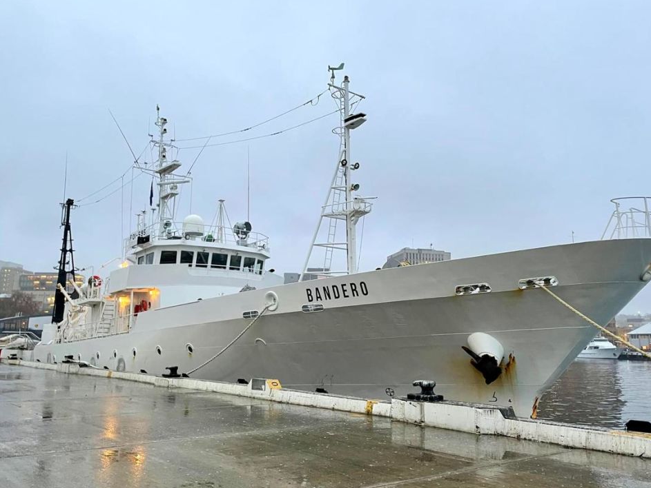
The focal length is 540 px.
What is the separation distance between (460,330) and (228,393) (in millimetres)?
5138

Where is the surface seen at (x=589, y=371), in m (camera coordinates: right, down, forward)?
(23.50, 11.39, 47.47)

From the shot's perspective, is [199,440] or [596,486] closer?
[596,486]

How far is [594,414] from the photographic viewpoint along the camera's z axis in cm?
1971

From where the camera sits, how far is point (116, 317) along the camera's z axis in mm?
19722

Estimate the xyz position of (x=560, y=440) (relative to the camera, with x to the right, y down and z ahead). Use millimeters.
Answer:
(2702, 2263, 6151)

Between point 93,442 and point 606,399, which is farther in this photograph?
point 606,399

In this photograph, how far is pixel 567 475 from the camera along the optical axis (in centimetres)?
488

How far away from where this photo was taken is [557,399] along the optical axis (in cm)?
2484

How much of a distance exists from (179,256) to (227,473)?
1345 centimetres

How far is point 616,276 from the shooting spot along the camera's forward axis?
900 cm

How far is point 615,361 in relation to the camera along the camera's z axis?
70.7 meters

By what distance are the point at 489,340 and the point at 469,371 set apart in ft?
2.84

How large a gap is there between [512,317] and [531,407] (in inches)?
74.4

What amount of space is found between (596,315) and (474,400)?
2714 mm

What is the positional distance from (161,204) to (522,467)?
18562 millimetres

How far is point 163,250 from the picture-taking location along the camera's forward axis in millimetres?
17879

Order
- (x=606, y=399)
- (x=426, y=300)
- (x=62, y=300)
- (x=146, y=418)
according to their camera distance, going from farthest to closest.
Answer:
(x=62, y=300)
(x=606, y=399)
(x=426, y=300)
(x=146, y=418)

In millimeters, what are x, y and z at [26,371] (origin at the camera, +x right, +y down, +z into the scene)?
(-11206, 4804, 20580)

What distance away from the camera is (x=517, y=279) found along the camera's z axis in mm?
9273

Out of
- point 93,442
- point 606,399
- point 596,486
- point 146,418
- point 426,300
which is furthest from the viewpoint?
point 606,399

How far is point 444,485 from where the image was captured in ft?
15.1

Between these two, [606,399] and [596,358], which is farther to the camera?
[596,358]
